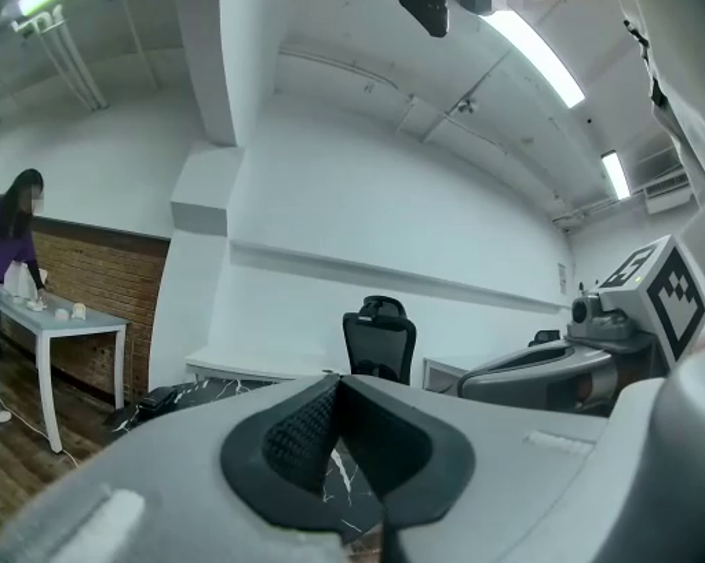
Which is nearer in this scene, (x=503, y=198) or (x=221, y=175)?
(x=221, y=175)

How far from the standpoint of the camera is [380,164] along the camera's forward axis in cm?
169.5

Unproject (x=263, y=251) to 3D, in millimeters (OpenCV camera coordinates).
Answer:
(-630, -216, 1384)

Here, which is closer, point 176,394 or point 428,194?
point 176,394

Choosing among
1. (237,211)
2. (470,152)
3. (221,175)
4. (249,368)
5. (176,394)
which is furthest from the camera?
(470,152)

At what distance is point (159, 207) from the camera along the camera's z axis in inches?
42.33

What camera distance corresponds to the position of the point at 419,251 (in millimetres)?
1705

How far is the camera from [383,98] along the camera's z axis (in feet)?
4.97

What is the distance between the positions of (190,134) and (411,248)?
2084 millimetres

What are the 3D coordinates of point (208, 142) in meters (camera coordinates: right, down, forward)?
(-0.973, -0.964, 1.066)

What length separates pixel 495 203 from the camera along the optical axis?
7.230ft

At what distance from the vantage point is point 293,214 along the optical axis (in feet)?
4.54

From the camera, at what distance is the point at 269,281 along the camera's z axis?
54.84 inches

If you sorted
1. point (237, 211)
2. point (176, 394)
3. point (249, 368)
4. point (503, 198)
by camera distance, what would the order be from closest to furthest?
point (176, 394)
point (249, 368)
point (237, 211)
point (503, 198)

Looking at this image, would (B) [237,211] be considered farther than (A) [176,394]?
Yes

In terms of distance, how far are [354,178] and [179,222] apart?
1.33m

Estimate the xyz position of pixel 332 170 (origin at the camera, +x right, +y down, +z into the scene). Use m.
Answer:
(-0.150, -0.894, 1.530)

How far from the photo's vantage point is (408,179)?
5.817 feet

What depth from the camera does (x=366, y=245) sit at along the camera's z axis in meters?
1.55

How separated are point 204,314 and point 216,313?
0.319 ft

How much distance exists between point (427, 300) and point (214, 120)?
205.8 cm

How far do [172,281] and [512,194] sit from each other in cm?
383.6

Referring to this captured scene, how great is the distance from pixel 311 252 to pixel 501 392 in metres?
1.37
